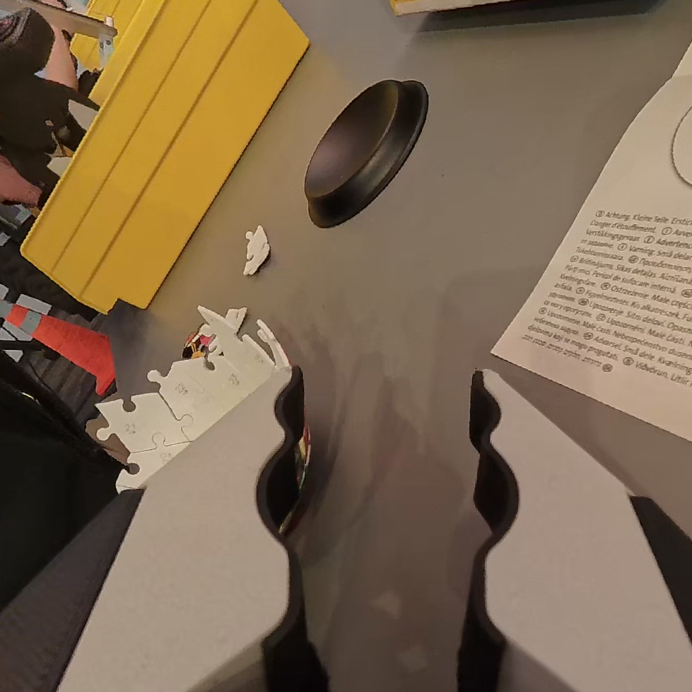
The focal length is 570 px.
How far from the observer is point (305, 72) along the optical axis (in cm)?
49.2

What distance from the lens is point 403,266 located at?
25.4 cm

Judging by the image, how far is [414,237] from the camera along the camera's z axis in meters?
0.259

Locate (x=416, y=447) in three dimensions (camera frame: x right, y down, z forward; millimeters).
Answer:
(25, 37, 194)

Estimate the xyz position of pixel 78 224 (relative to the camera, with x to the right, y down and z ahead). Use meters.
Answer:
(-0.205, -0.088, 0.480)

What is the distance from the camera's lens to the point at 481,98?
0.894 feet

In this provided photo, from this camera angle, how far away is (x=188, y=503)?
89 millimetres

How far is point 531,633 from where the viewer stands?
0.064m

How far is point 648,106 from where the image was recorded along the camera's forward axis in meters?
0.191

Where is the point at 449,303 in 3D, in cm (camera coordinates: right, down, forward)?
(4.0, -1.4, 21.9)

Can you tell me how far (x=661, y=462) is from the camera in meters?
0.129

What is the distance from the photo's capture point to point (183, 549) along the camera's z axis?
0.080 metres
